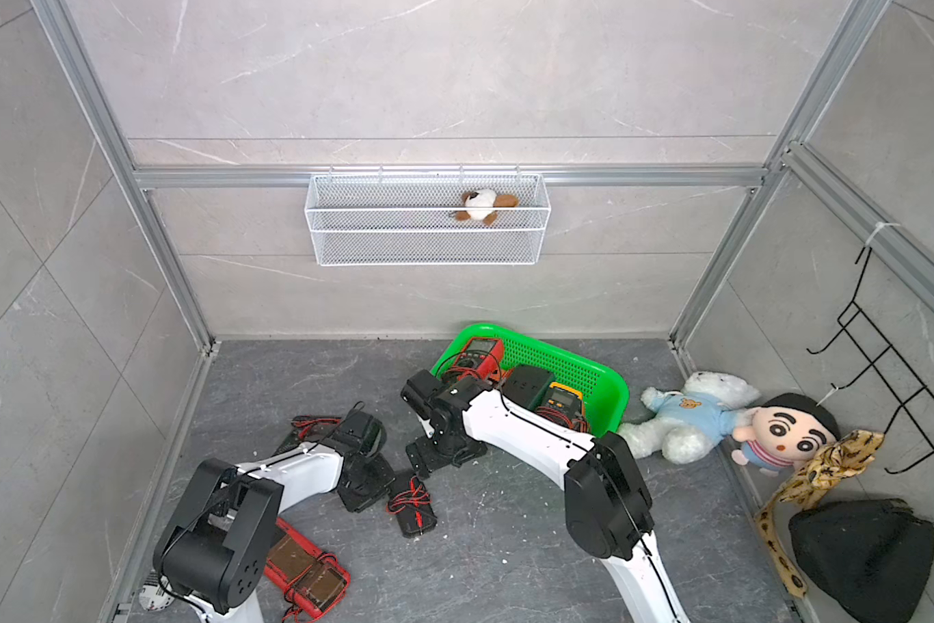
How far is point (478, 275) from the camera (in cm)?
113.0
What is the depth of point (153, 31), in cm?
77.0
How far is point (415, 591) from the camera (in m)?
0.849
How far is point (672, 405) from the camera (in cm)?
102.6
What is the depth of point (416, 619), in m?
0.824
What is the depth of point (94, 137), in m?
0.856
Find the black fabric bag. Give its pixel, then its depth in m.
(876, 557), 0.671 m
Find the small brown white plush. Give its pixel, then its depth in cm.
(478, 204), 89.0 cm
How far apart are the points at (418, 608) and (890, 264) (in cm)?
86.1
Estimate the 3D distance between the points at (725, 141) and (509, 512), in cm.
78.5
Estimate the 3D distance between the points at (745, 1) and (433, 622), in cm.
106.8
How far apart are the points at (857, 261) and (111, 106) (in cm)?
121.8
